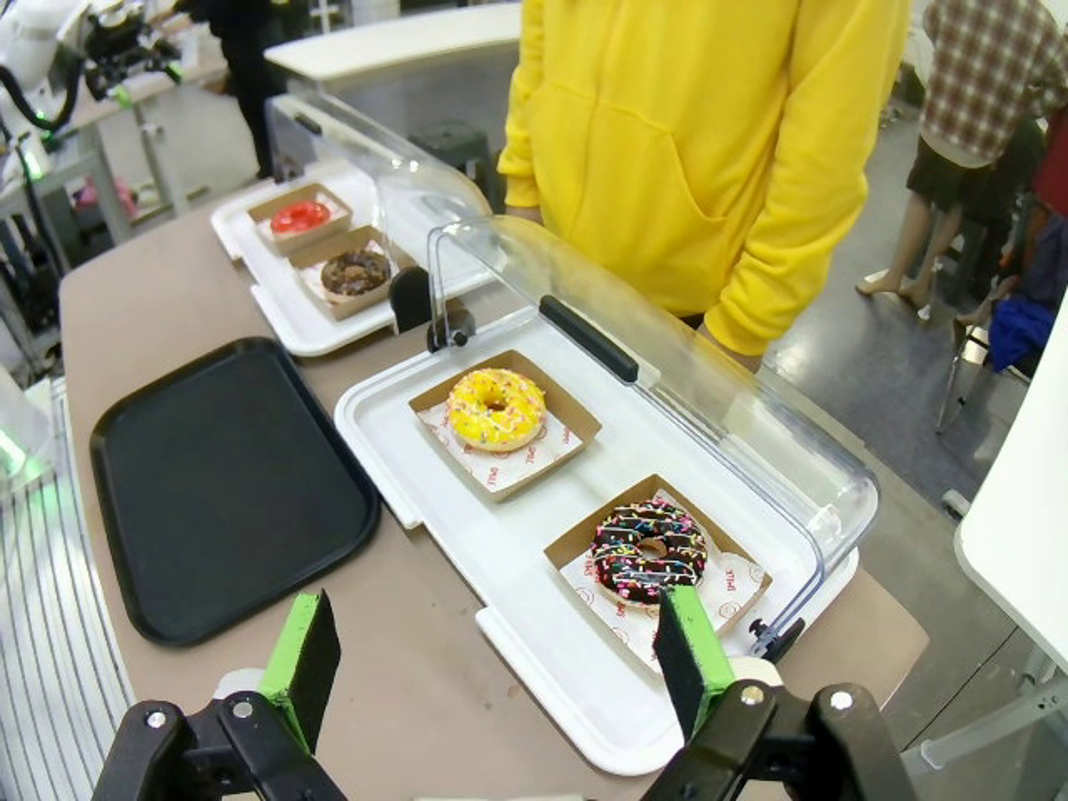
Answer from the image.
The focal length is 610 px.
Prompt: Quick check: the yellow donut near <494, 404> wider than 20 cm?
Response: Nope.

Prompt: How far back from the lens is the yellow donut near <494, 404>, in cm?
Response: 60.1 cm.

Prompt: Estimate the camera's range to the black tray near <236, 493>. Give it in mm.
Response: 574 mm.

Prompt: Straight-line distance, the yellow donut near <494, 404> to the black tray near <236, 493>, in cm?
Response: 28.2 cm.

